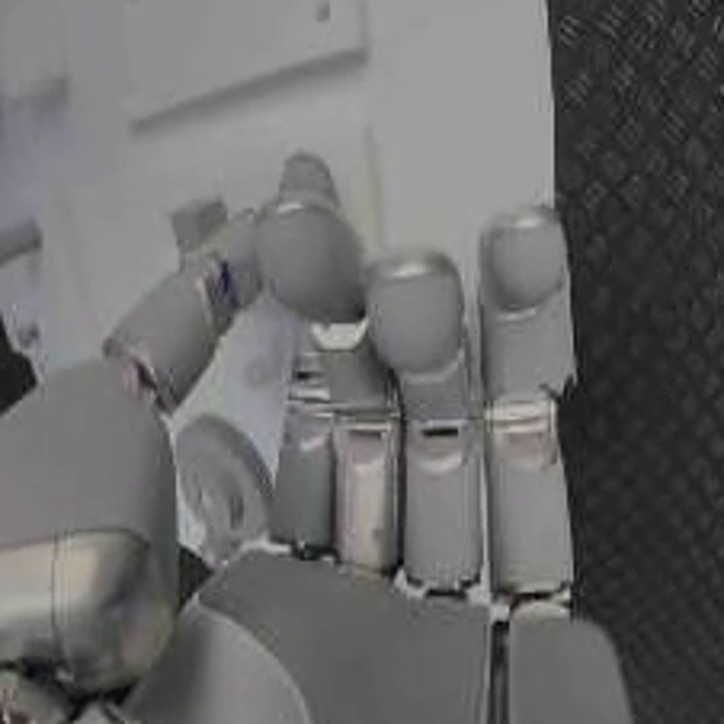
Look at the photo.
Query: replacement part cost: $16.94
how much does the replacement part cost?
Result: $16.94
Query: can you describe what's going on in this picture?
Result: a grey robotic hand with jointed fingers is reaching over a pale, flat surface that has some raised edges and small parts on it. a dark, textured surface runs down the right side. the image is fairly blurry and mostly grey.
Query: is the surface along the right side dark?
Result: yes, it's dark with a textured pattern.
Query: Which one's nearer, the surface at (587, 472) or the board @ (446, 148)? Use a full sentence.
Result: Comparing the surface at (587, 472) and the board @ (446, 148), the smaller distance from the camera belongs to the board @ (446, 148).
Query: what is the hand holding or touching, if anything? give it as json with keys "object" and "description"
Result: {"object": "unclear small part", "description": "a small grey piece sticking out by the thumb and index fingertips, seemingly pinched between them"}
